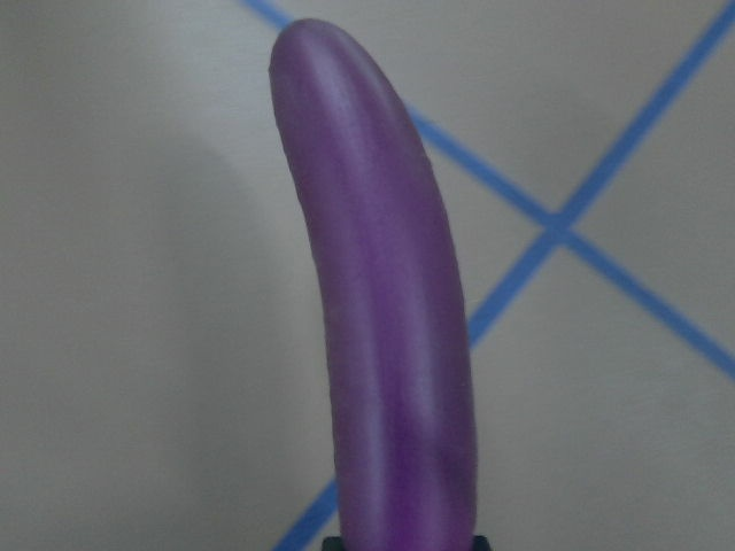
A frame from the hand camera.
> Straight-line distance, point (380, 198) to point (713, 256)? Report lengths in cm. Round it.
Approx. 21cm.
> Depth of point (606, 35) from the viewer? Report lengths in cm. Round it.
Approx. 28cm.
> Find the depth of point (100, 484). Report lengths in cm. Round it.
Approx. 22cm.
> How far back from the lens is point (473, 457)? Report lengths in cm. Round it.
Approx. 12cm.
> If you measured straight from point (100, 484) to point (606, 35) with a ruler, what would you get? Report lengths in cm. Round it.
Approx. 32cm.
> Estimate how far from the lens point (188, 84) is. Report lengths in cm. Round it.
Approx. 27cm.
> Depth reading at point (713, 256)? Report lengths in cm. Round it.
Approx. 25cm.
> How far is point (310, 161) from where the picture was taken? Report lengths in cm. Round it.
Approx. 12cm.
